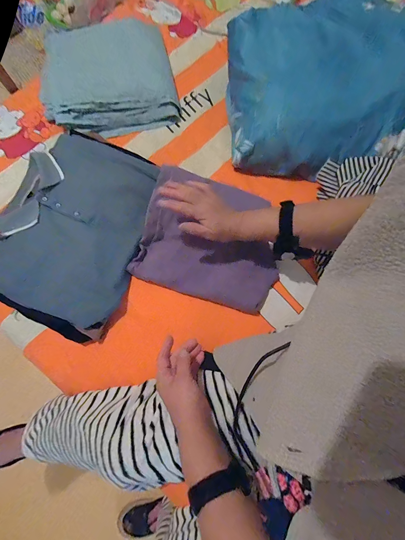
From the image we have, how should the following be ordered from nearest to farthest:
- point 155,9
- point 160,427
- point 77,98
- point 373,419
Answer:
point 373,419
point 160,427
point 77,98
point 155,9

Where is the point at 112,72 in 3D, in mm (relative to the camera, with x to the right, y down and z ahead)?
(-227, -497, 651)

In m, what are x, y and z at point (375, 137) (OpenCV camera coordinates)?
(0.365, -0.280, 0.544)

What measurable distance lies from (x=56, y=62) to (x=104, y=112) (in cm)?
18.0

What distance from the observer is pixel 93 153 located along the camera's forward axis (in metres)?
0.584

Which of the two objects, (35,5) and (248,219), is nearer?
(248,219)

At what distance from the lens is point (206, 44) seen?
2.462 feet

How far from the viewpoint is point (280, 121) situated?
0.548m

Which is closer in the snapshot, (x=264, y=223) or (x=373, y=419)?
(x=373, y=419)

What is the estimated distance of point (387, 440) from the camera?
17.0cm

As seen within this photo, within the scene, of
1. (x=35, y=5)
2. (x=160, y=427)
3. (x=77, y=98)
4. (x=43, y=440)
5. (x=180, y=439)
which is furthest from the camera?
(x=35, y=5)

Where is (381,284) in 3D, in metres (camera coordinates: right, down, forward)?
(0.137, 0.011, 0.197)

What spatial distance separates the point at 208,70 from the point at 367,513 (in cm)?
95.3

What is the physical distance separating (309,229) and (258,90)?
36.0 centimetres

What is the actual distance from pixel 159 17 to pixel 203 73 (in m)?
0.237

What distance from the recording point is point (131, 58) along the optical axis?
2.171ft

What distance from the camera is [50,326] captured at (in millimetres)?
531

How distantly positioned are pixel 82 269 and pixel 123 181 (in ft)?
0.688

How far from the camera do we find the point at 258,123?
21.68 inches

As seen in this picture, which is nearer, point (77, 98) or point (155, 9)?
point (77, 98)

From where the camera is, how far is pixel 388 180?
182 millimetres

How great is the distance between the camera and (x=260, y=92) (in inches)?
22.01

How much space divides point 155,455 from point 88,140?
637 millimetres
